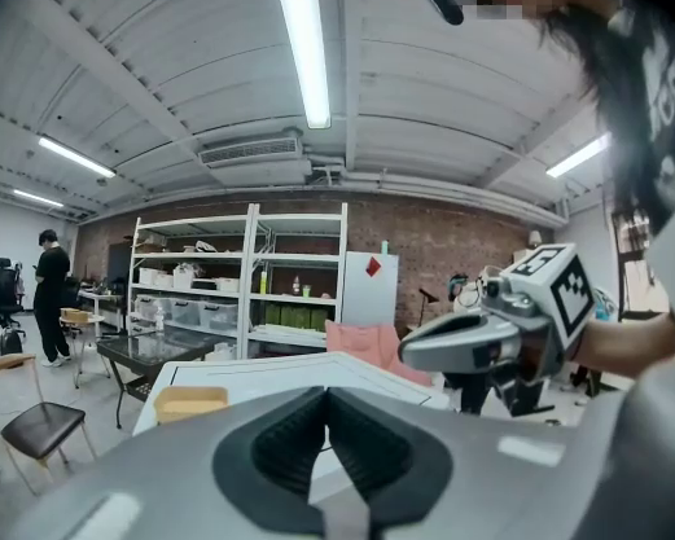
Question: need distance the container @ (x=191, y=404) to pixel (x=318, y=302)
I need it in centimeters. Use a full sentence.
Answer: The segment joining the container @ (x=191, y=404) and pixel (x=318, y=302) has a length of 160.6 cm.

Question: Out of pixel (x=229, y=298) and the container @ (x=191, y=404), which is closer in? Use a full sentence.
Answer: In the comparison between pixel (x=229, y=298) and the container @ (x=191, y=404), the closer to the camera is the container @ (x=191, y=404).

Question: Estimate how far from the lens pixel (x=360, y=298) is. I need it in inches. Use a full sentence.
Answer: Along the camera's viewing axis, pixel (x=360, y=298) is 77.0 in out.

